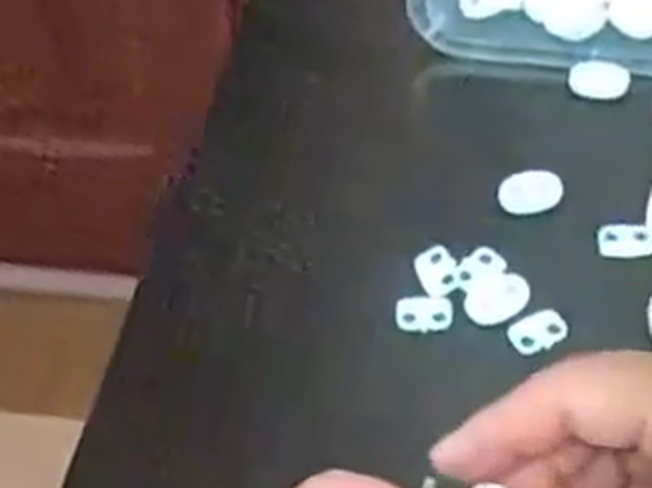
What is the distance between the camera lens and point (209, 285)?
16.49 inches

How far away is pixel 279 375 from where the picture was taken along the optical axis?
16.29 inches

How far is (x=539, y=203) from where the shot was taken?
0.436 m

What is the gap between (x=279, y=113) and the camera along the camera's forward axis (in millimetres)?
454

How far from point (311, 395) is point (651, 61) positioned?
0.607 feet

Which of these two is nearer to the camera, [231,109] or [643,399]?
[643,399]

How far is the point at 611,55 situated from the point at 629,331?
0.122 meters

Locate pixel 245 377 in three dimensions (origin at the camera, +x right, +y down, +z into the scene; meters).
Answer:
(-0.027, 0.045, 0.415)

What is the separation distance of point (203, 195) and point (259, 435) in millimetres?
84

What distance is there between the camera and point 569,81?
467mm

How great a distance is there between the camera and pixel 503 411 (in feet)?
0.968

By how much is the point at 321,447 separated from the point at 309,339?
1.45 inches

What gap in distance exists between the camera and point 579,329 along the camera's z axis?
1.331ft

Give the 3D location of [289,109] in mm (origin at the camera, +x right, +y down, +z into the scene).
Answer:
(-13, -49, 455)

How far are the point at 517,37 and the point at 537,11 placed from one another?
0.047 ft

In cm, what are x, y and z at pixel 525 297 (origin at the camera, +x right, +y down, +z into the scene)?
(6.8, 1.8, 41.6)

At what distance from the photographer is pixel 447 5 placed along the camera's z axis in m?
0.486

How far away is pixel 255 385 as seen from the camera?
41.4 centimetres

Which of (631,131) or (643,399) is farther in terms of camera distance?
(631,131)
